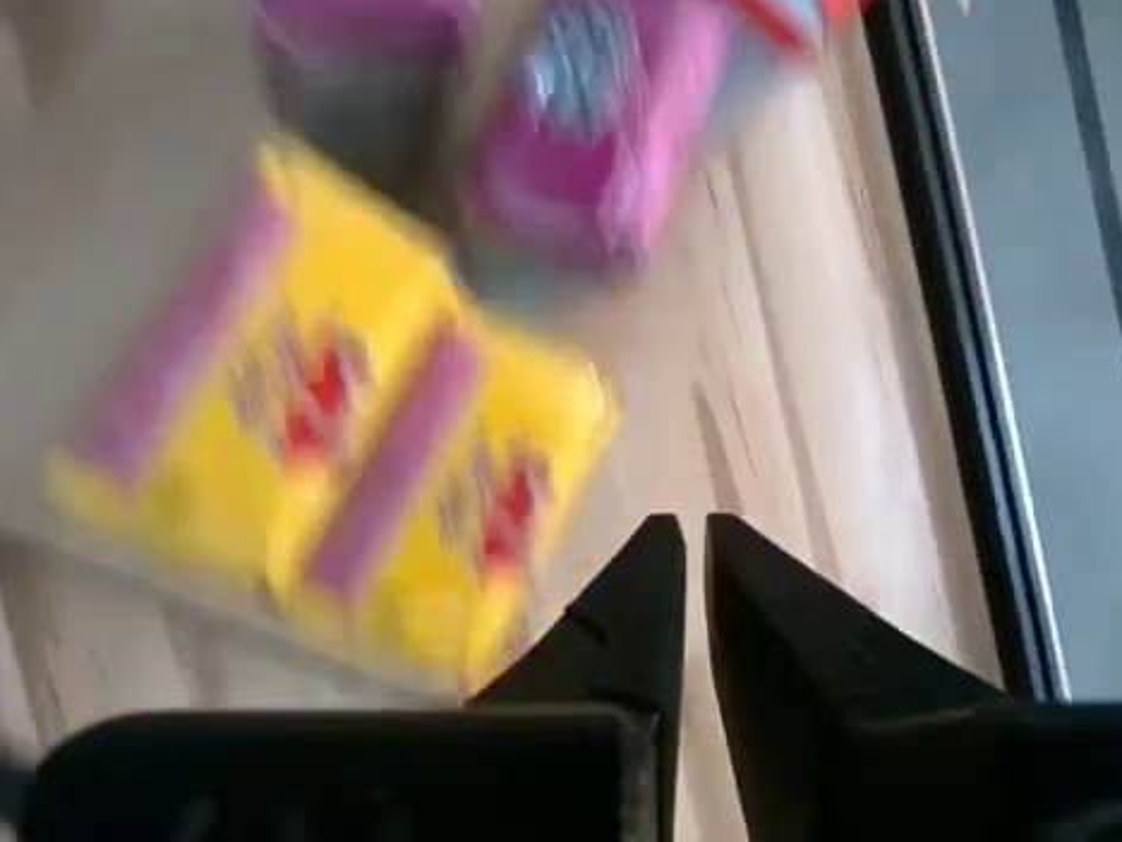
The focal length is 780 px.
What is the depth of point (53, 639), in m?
0.260
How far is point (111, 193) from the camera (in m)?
0.232
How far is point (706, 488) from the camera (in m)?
0.349
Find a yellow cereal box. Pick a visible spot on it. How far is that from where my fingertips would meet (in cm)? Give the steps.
Where the fingertips would meet: at (704, 545), depth ≈ 10.9 cm
Yellow cereal box: at (209, 459), depth ≈ 12.7 cm
Ahead = object depth - fingertip depth = 12.7 - 10.9 = 1.8 cm
Right of the fingertips ≈ -7.9 cm
Down from the fingertips ≈ -1.1 cm
Straight-line distance = √(ahead² + right² + down²) = √(1.8² + (-7.9)² + (-1.1)²) = 8.2 cm
